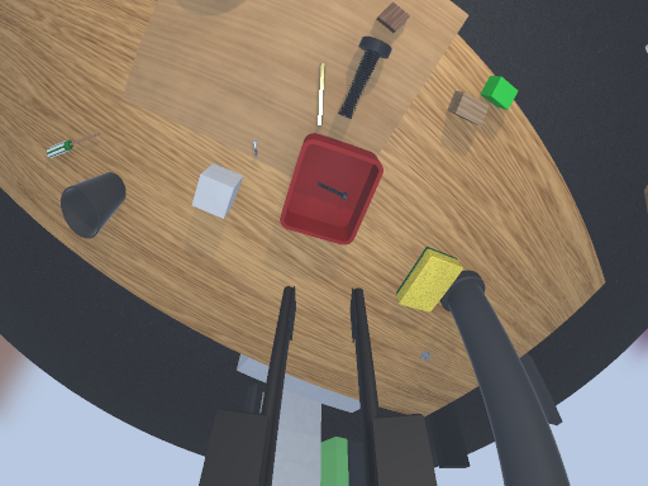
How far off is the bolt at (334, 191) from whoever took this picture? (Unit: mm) Approx. 391 mm
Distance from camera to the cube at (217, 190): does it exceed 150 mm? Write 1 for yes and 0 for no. 1
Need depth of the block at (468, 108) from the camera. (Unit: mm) Approx. 307 mm
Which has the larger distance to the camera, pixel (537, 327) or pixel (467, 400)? Pixel (467, 400)
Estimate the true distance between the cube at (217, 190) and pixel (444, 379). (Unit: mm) Approx. 705 mm
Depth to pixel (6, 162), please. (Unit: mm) Approx. 342 mm
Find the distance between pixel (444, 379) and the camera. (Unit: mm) Approx. 669 mm
